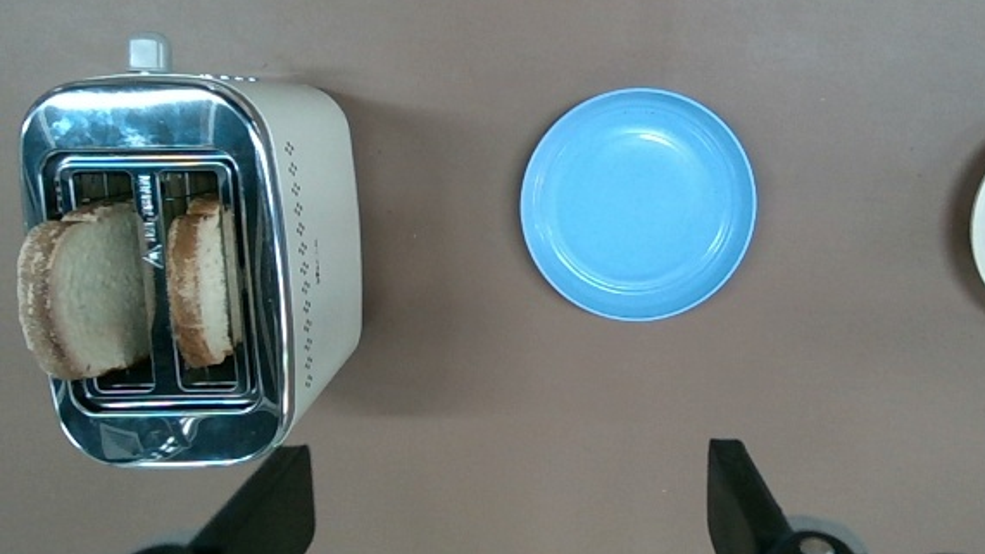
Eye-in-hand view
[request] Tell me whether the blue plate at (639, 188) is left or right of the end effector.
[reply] right
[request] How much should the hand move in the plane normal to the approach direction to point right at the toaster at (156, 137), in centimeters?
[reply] left 22.7 cm, up 8.1 cm
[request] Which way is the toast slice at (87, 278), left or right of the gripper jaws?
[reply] left
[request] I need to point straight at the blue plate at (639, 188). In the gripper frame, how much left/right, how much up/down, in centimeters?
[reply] right 8.0 cm, up 3.9 cm
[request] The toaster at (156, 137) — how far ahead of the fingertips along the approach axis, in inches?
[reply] approx. 9.3 in
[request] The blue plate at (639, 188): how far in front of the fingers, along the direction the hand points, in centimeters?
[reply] approx. 41.8 cm
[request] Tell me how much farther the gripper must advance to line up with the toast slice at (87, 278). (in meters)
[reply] approx. 0.223 m
